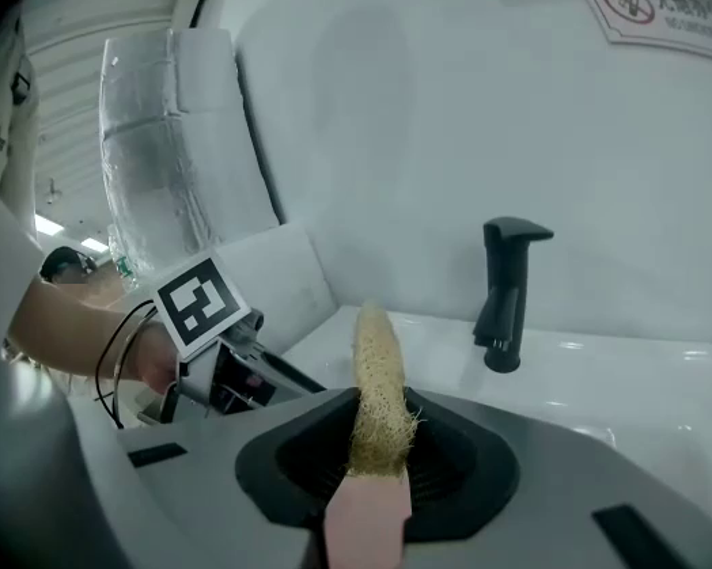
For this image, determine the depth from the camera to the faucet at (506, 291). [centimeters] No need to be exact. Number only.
15
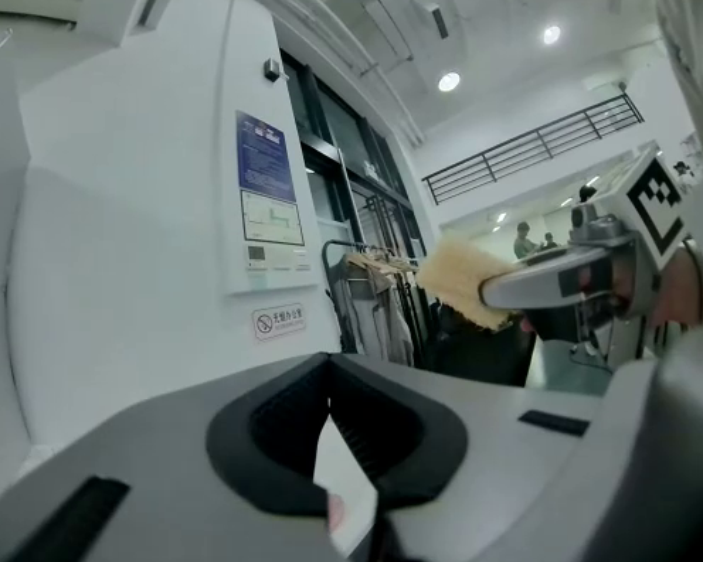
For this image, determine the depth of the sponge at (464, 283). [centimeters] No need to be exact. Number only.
17
